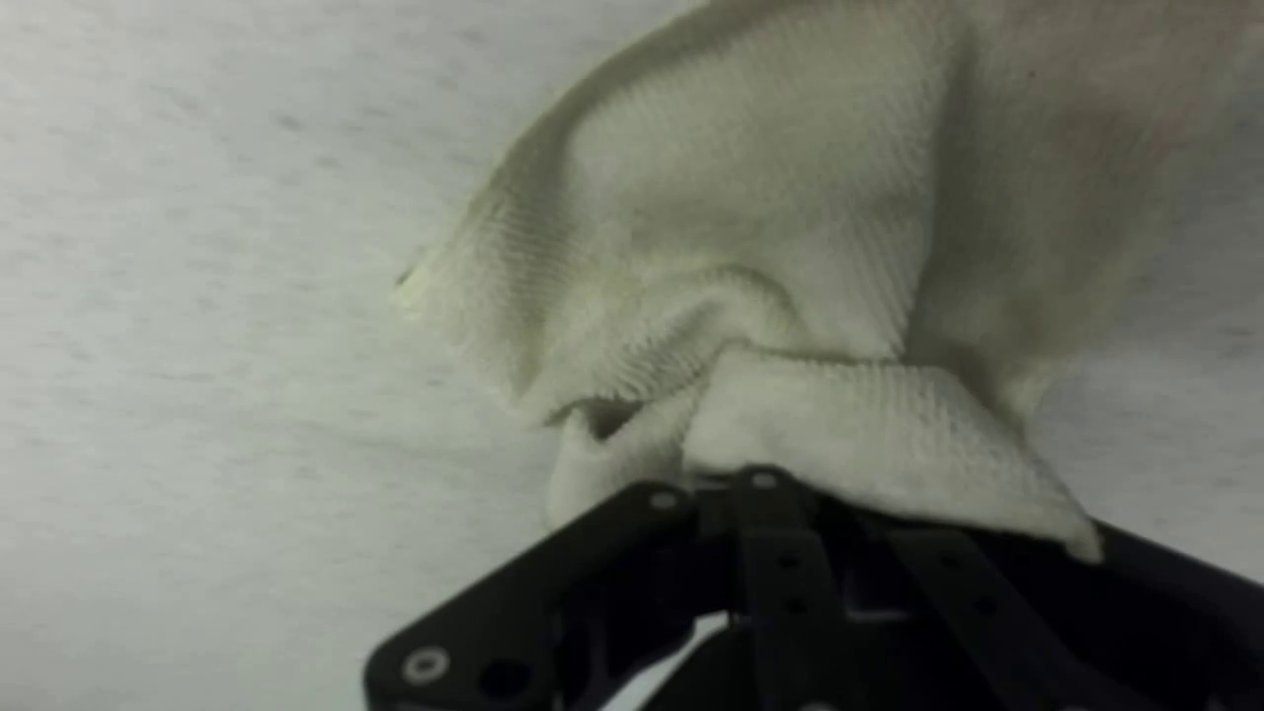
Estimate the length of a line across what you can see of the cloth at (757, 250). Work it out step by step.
Real span ≈ 14.3 cm
Opposite edges: (458, 230), (1132, 277)
Span in pixels = √((1132 − 458)² + (277 − 230)²) = 676 px
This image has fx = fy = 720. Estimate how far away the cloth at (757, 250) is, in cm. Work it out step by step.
Distance from the camera = focal length × real span / span in pixels = 720 × 14.3 / 676 = 15.2 cm
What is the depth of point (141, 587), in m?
0.246
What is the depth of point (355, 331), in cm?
17.1
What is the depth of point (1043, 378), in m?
0.166
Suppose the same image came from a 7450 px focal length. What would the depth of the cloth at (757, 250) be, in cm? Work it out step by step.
Distance from the camera = focal length × real span / span in pixels = 7450 × 14.3 / 676 = 157.6 cm
